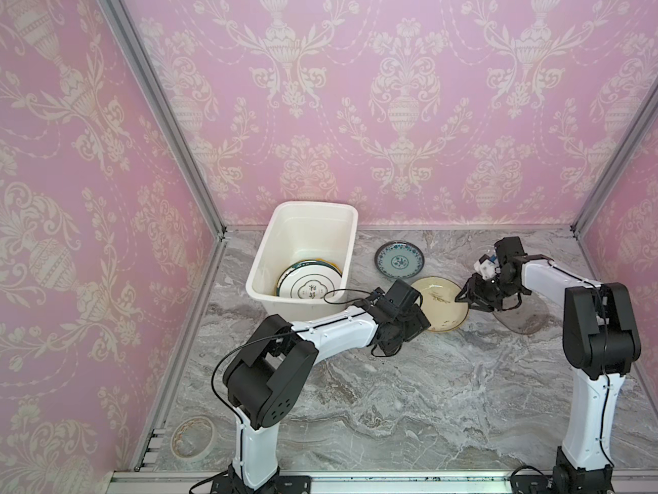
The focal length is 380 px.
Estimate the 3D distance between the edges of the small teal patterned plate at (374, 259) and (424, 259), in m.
0.15
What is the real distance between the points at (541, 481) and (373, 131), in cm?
89.6
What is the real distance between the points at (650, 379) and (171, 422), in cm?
116.9
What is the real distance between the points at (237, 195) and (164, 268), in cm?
32.2
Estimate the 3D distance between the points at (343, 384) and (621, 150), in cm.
96.2
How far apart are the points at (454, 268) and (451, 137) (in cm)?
37.7
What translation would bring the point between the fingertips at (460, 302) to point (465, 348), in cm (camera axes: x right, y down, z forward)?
0.1, 11.2, -5.2
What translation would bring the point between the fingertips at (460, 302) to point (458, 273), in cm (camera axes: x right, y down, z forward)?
1.5, -7.6, 10.0
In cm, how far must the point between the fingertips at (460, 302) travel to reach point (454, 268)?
14.1
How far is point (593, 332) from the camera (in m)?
0.57
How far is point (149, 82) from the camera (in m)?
0.87
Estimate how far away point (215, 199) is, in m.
1.20
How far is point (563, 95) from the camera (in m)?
0.93
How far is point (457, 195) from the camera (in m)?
1.17
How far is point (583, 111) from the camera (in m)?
0.96
